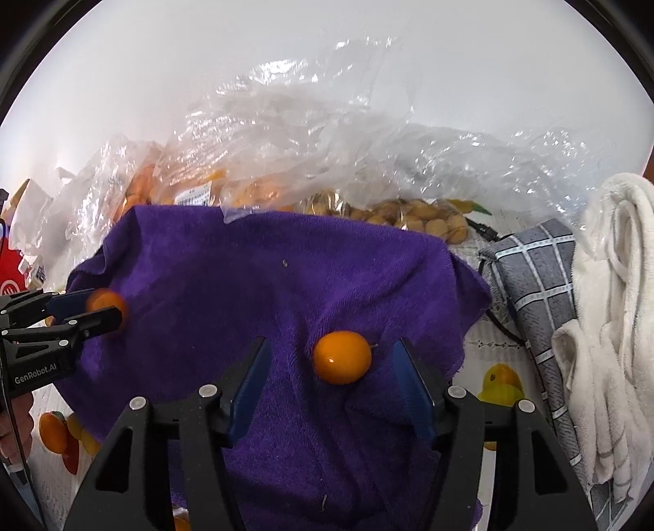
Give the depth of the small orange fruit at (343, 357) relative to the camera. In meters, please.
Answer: 0.13m
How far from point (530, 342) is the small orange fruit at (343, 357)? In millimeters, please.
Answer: 136mm
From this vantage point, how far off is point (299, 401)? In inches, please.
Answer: 5in
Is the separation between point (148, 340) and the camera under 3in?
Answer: no
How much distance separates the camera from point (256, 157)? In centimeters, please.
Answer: 21cm
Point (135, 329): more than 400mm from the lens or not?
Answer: no
